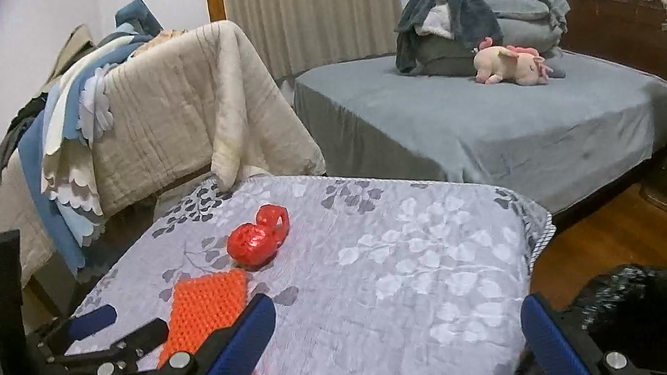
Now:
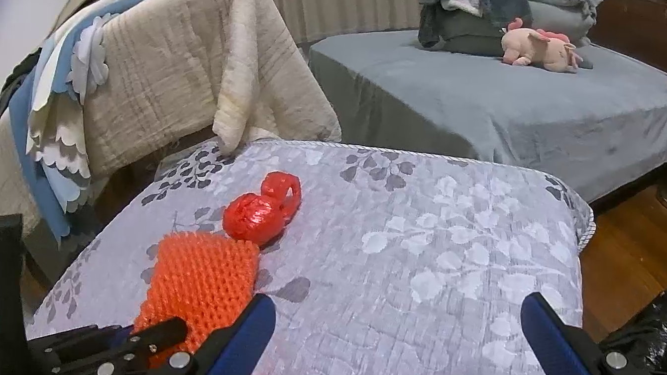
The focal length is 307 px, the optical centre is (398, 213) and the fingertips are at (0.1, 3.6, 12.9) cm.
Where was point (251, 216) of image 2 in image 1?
[250, 241]
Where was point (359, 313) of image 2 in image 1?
[335, 309]
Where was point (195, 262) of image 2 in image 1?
[206, 282]
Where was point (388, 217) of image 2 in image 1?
[359, 235]
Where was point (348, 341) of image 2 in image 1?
[327, 331]
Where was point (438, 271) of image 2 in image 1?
[397, 274]
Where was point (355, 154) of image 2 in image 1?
[333, 185]
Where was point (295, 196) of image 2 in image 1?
[284, 224]
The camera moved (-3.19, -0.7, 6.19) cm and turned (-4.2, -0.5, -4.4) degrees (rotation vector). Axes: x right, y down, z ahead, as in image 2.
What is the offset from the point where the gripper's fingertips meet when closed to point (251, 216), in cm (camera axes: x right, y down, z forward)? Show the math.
In image 1: (250, 241)
Lens distortion: too large to triangulate
Estimated depth ≈ 24.2 cm
Right of the camera ≈ -12.6 cm
Down from the camera ≈ 0.2 cm
Offset = (right, down, depth) - fingertips = (-12.6, 0.2, 24.2) - (0.1, 3.6, 12.9) = (-12.7, -3.4, 11.3) cm
Between the fingers? no
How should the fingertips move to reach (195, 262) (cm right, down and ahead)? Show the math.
In image 1: (206, 282)
Lens distortion: too large to triangulate
Estimated depth ≈ 19.9 cm
Right of the camera ≈ -15.9 cm
Down from the camera ≈ 3.8 cm
Offset = (right, down, depth) - fingertips = (-15.9, 3.8, 19.9) - (0.1, 3.6, 12.9) = (-16.0, 0.2, 7.0) cm
Between the fingers? no
